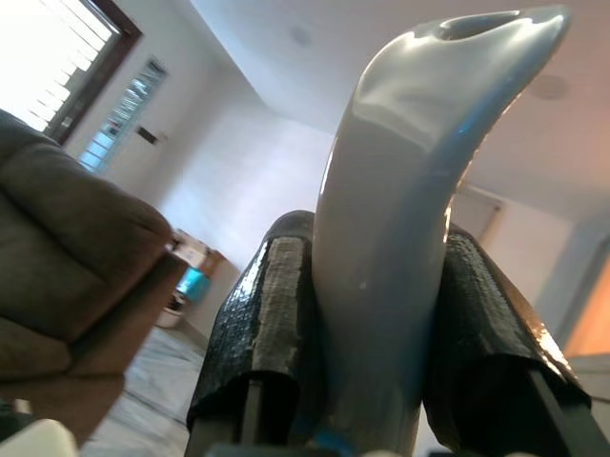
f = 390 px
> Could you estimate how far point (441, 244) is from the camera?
60 mm.
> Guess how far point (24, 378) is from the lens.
860 mm.
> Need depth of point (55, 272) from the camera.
949 mm.
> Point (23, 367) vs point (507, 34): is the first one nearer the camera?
No.
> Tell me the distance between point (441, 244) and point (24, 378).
1087 mm.
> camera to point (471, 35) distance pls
67 mm.
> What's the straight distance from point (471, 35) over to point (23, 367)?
1083 mm.
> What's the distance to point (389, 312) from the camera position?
61 mm.
